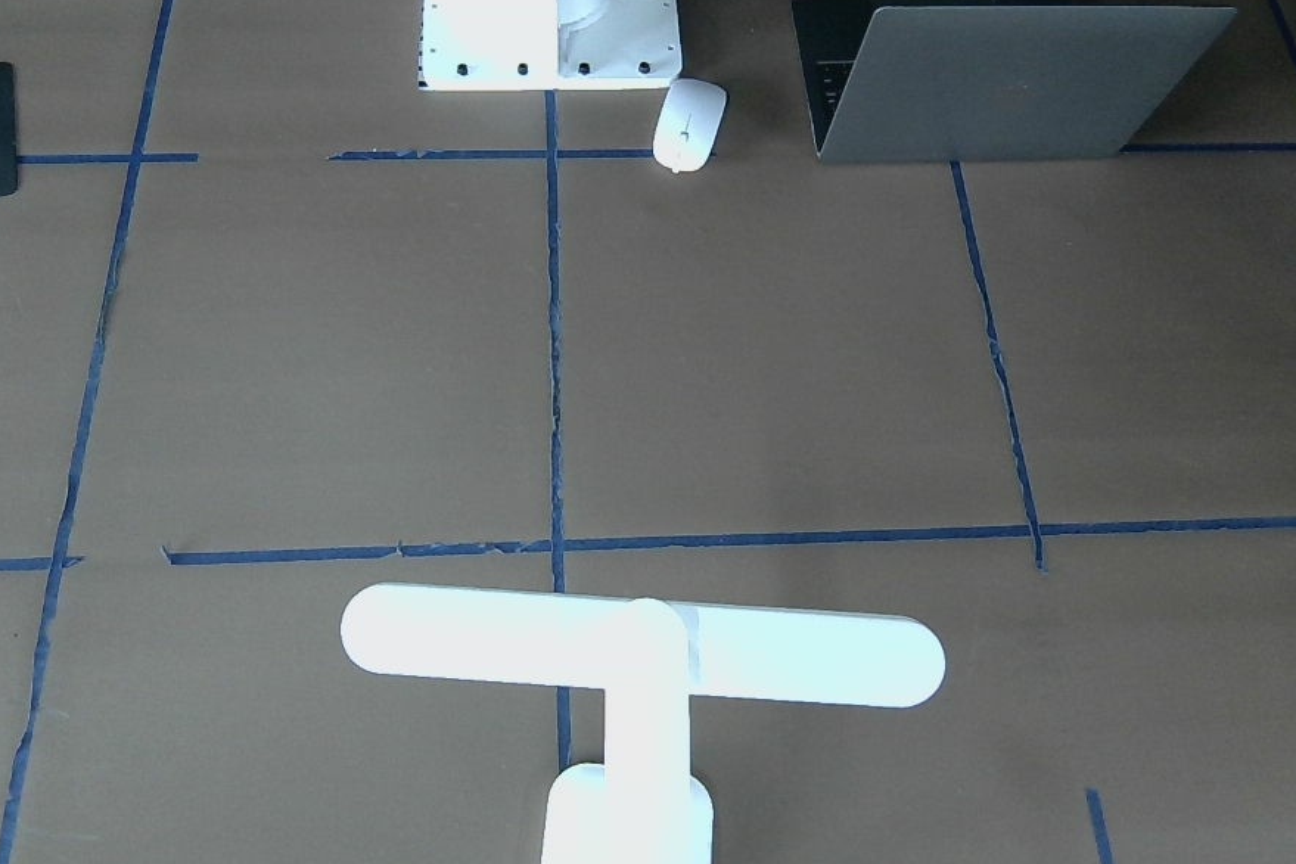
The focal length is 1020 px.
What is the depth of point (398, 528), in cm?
83.9
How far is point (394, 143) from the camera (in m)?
1.000
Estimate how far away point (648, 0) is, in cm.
106.6
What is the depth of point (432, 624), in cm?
46.5
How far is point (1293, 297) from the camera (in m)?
0.969
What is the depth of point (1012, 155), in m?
1.007
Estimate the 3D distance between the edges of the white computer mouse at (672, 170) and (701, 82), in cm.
10.9
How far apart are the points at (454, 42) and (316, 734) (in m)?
0.678
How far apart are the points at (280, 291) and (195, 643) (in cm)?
32.0
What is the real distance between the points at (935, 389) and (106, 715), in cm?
72.6
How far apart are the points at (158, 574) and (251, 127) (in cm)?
45.0
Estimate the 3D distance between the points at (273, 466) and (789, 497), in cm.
43.4
